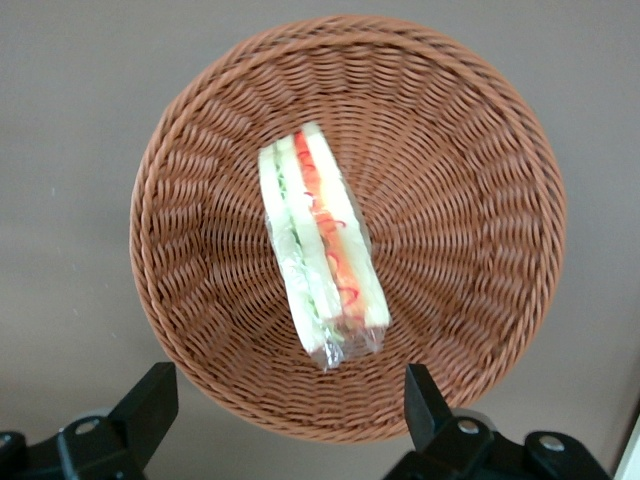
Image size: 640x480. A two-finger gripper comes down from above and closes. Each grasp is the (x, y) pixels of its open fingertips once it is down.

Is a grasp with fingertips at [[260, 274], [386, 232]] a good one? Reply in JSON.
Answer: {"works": true}

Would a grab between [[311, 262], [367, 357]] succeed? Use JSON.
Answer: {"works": false, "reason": "slips"}

